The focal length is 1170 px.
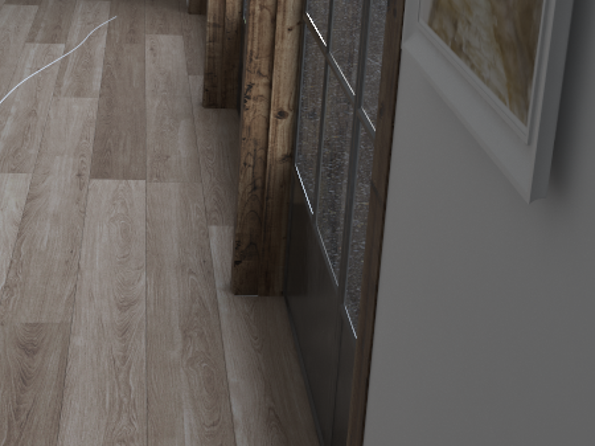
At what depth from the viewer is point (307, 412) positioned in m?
2.89

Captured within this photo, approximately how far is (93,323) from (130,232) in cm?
62

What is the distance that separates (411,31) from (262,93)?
2.01 m

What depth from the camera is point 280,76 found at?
3.18 m

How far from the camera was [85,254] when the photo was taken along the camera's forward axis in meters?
3.61

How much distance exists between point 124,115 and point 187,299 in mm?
1675

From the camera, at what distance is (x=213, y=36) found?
194 inches

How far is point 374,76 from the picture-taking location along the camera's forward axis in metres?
2.20

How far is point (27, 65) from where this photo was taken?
17.9 ft

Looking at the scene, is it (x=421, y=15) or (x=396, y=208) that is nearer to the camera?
(x=421, y=15)

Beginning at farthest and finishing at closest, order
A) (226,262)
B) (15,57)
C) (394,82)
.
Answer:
(15,57)
(226,262)
(394,82)

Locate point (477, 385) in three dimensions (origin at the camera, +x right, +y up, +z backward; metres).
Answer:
(0.16, -0.14, -1.05)

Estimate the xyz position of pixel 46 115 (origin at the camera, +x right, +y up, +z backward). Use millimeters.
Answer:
(-1034, 441, -4796)

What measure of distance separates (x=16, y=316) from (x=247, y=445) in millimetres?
842

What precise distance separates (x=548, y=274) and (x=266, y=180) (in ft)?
7.99

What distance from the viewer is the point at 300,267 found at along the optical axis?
311cm

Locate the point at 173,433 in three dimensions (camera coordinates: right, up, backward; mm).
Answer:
(-283, -479, -2769)

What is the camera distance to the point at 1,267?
11.4 ft

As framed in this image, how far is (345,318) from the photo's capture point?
245cm

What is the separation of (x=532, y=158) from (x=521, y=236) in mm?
119

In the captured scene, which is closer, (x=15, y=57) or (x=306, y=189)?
(x=306, y=189)

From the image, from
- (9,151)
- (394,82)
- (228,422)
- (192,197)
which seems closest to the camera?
(394,82)

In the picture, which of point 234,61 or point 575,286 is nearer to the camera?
point 575,286
